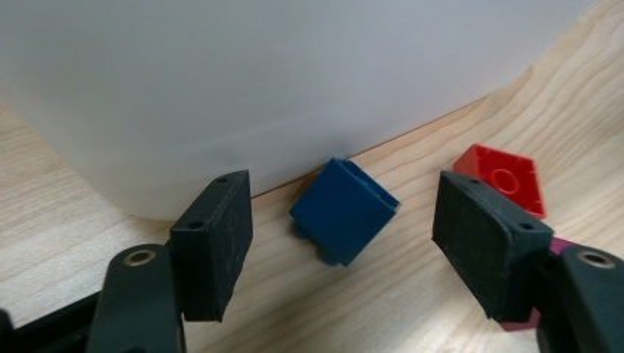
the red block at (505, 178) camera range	15 cm.
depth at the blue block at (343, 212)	12 cm.
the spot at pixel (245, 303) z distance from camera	12 cm.
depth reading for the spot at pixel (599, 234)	17 cm.
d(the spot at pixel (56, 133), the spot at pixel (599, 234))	23 cm.
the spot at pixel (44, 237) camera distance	12 cm.
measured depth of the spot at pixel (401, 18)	8 cm.
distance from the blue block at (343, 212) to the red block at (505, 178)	8 cm.
